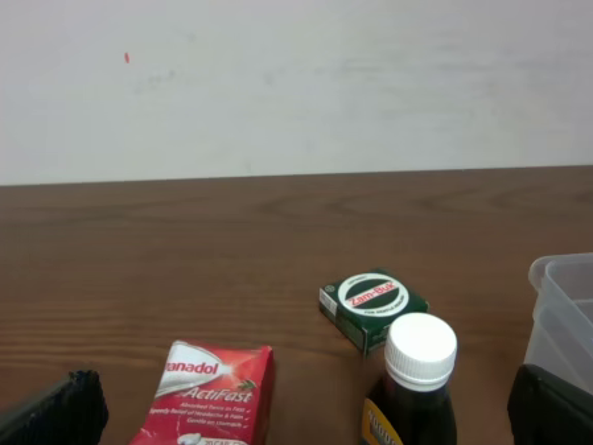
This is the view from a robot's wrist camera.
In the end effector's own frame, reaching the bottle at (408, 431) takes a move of 2.1 inches to the right, 3.7 inches down and 2.7 inches forward.
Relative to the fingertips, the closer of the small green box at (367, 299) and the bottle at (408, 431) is the bottle.
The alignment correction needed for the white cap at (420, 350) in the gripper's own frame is 2.1 inches to the right and 2.0 inches down.
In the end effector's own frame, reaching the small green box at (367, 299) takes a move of 2.2 inches to the right, 4.8 inches down and 8.5 inches forward.
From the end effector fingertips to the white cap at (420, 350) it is 4.0 inches.
